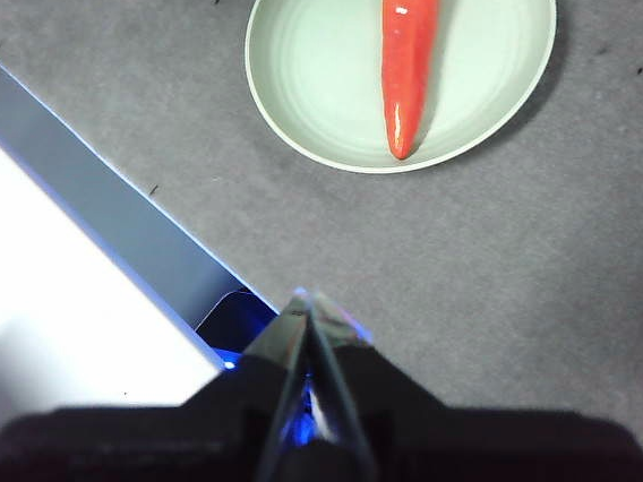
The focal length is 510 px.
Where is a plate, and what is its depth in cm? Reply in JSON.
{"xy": [313, 52], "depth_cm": 37.1}
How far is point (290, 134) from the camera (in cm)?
34.2
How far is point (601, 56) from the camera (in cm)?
31.7
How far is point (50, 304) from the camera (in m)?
0.370
